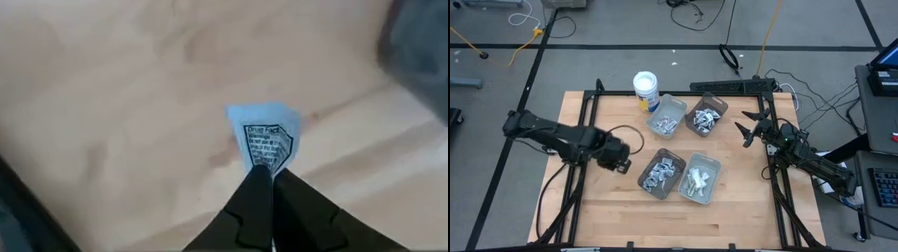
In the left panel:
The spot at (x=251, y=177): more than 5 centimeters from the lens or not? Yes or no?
yes
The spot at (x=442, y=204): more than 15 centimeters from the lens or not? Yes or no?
yes
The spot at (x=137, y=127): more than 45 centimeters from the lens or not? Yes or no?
no
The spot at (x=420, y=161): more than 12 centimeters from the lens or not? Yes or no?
yes
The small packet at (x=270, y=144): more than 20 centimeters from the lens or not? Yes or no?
no
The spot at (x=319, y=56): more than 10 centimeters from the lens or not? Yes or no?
yes
